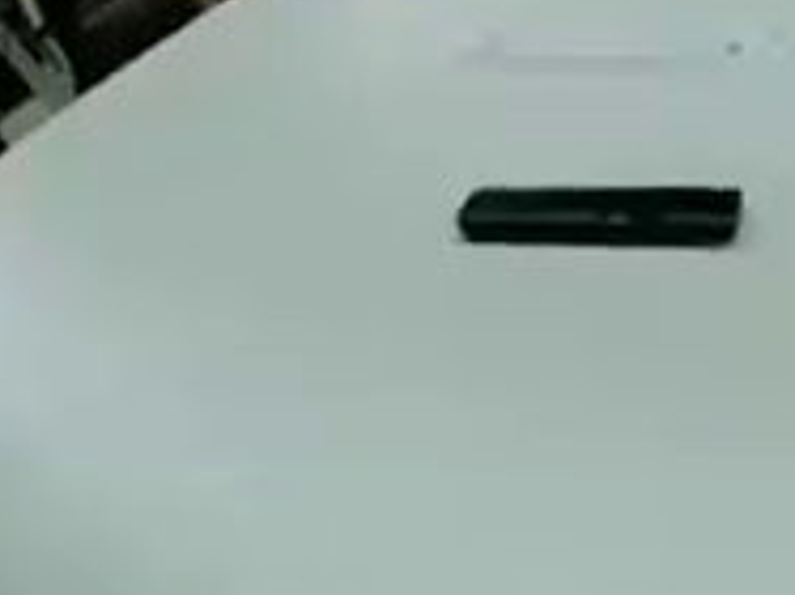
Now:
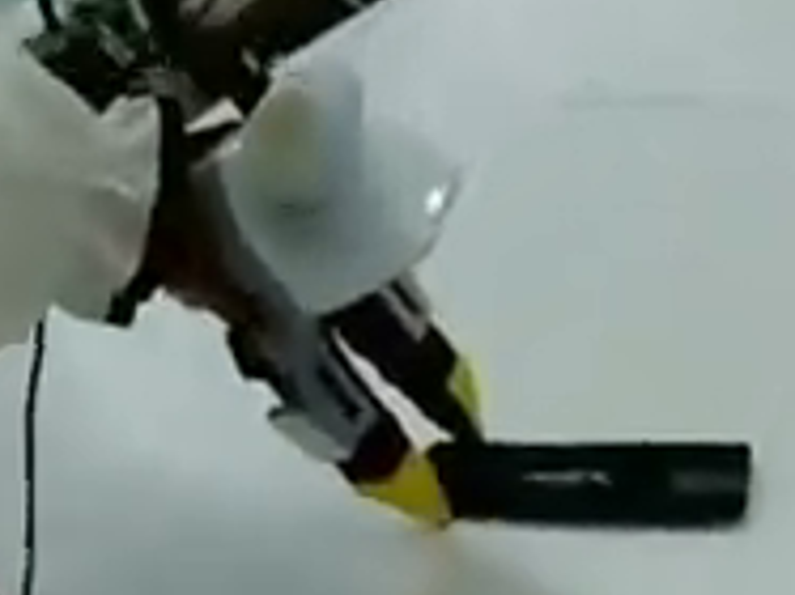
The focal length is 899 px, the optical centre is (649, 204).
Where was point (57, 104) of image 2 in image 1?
moved
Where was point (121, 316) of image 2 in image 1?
moved
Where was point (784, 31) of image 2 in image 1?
out of view
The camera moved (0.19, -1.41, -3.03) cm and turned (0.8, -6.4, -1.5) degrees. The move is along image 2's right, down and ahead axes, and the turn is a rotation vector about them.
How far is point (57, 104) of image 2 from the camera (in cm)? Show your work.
Match in image 1: it moved, so can't triangulate
Depth: about 26.4 cm
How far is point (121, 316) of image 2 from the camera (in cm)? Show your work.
Match in image 1: it moved, so can't triangulate
Depth: about 28.3 cm
